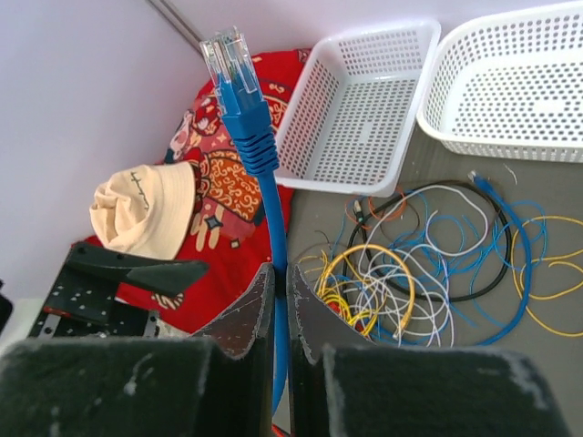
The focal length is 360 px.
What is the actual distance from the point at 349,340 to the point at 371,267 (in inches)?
21.90

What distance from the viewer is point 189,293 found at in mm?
654

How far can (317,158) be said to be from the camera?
76.1 cm

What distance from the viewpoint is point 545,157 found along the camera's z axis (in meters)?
0.508

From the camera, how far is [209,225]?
2.200 feet

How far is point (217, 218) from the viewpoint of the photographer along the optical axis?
2.209ft

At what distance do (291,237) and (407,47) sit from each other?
0.431 meters

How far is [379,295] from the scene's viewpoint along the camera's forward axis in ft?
1.923

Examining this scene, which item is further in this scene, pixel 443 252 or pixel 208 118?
pixel 208 118

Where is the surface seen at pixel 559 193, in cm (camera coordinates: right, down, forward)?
(38.8, -4.1, 50.9)

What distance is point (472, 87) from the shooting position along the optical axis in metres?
0.642

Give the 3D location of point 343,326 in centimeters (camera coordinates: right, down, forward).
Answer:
(1.2, 2.5, 8.4)

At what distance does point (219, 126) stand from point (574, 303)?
0.644m

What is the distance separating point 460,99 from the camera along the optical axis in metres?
0.645

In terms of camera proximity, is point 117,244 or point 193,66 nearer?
point 117,244

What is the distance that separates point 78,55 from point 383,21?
0.608m

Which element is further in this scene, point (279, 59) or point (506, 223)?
point (279, 59)
